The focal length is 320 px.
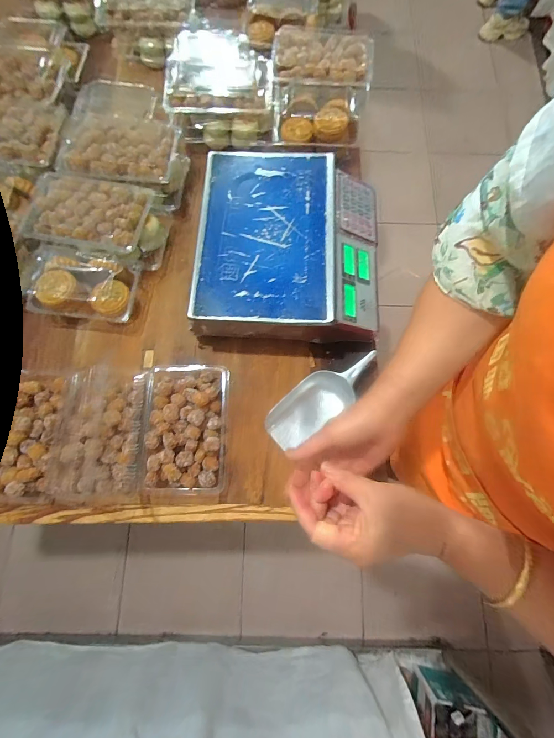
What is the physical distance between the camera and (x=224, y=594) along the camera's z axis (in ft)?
3.92

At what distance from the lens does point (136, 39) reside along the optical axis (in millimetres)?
697

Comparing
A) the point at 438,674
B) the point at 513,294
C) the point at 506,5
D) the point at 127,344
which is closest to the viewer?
the point at 513,294

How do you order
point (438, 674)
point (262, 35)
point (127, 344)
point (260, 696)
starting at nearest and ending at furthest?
point (127, 344)
point (262, 35)
point (260, 696)
point (438, 674)

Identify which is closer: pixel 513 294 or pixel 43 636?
pixel 513 294

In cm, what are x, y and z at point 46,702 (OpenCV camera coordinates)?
(-51.6, 74.9, 72.4)

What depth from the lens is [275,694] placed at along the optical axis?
32.27 inches

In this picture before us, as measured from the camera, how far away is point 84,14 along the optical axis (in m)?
0.71

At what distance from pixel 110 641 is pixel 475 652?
1.15 metres

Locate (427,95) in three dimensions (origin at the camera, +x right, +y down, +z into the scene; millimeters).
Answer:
(705, -1284, 1517)

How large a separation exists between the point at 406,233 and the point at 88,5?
3.957 ft

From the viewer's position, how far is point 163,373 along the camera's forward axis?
573mm

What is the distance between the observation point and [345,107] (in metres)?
0.68

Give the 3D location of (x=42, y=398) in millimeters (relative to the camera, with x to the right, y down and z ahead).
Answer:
(-381, 47, 526)

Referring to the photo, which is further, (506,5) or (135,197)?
(506,5)

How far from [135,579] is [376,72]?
94.28 inches

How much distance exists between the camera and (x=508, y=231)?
0.870 ft

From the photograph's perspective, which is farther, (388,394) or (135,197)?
(135,197)

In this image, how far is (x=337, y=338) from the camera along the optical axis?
1.862 feet

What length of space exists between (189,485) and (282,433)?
0.556ft

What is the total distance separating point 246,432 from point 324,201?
42.7 cm

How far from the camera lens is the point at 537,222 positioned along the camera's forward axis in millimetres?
235

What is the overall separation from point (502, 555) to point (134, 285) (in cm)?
62.5
